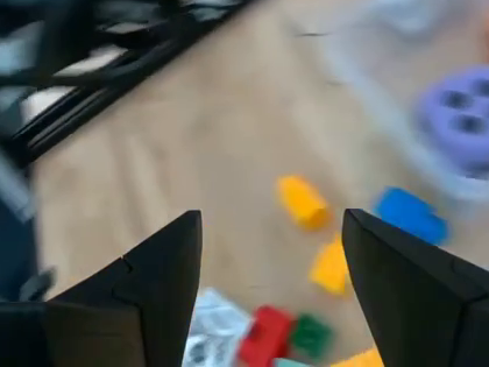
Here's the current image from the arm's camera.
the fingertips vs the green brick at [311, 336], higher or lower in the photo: higher
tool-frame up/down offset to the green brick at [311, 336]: 0.215 m down
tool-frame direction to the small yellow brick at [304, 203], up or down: down
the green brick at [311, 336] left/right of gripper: right
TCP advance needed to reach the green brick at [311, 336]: 0.168 m
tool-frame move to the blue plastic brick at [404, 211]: 0.143 m to the right, 0.108 m down and 0.207 m forward
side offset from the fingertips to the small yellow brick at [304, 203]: 0.060 m to the right
